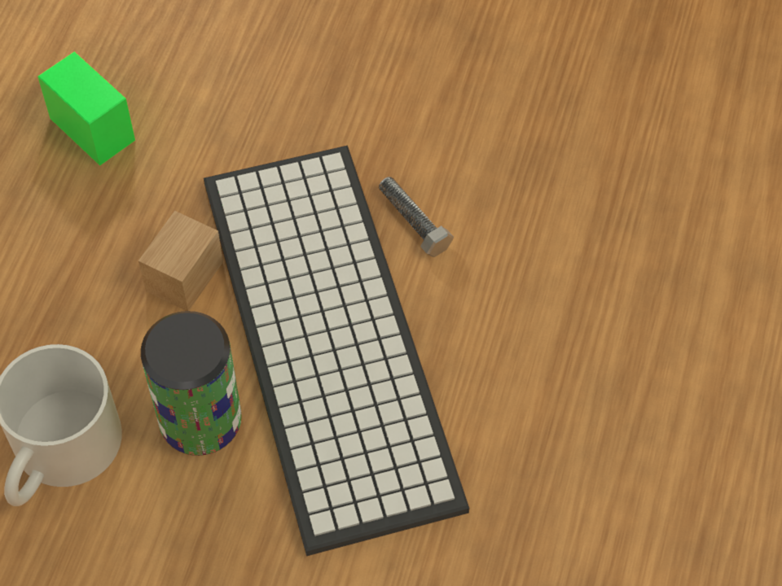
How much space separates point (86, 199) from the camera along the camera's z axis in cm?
136.5

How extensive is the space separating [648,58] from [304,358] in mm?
448

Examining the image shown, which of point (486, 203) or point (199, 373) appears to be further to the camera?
point (486, 203)

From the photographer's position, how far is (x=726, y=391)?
4.180 ft

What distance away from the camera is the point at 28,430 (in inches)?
49.07

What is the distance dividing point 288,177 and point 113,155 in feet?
0.53

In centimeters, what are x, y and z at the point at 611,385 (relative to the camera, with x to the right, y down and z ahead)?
(17.9, 7.5, 127.6)

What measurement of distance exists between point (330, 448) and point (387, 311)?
5.18 inches

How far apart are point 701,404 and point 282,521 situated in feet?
1.15

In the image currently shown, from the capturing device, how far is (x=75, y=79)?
1.35 meters

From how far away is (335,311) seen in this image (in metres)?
1.29

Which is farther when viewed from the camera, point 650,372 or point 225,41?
point 225,41

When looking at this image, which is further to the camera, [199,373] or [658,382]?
[658,382]

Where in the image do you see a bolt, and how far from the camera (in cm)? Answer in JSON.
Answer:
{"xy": [416, 218], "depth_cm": 133.5}

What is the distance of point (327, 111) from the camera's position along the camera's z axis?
1.42 metres

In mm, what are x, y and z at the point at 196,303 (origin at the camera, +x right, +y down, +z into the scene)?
(-163, 9, 1312)

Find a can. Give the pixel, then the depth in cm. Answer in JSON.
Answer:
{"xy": [192, 382], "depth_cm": 113.8}

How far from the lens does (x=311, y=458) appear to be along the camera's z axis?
4.009 feet

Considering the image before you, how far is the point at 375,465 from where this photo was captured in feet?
4.00
